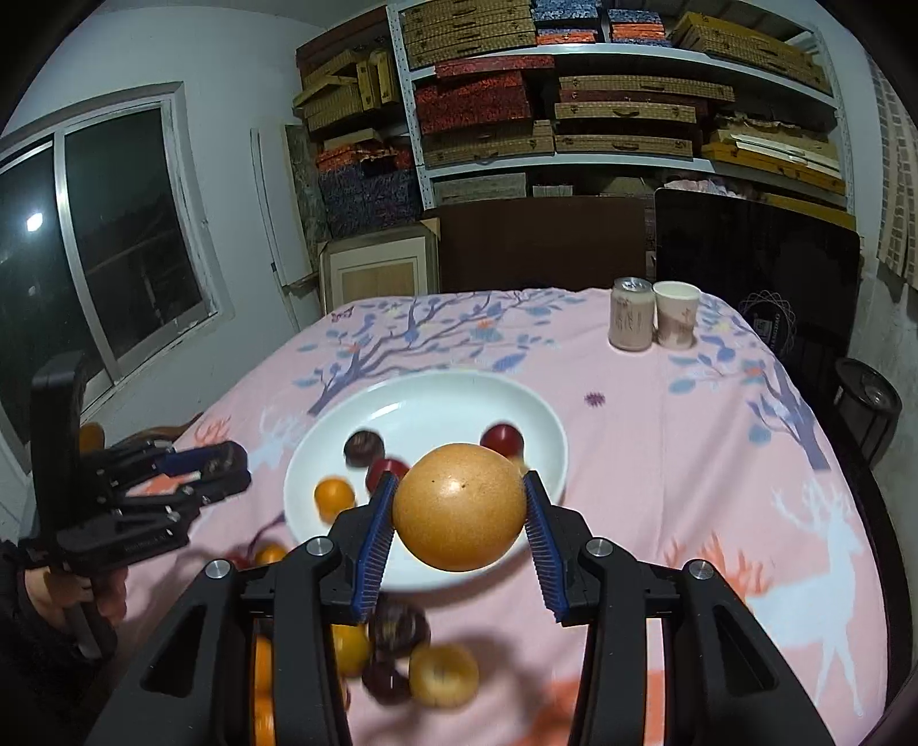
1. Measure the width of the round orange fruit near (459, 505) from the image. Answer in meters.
My estimate is 0.040 m.
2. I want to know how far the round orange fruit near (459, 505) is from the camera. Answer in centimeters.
Its depth is about 9.8 cm.
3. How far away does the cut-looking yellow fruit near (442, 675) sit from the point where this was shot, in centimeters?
It's roughly 14.9 cm from the lens.
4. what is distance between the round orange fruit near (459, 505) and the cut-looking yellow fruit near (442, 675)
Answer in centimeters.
Best guess: 13.5 cm.
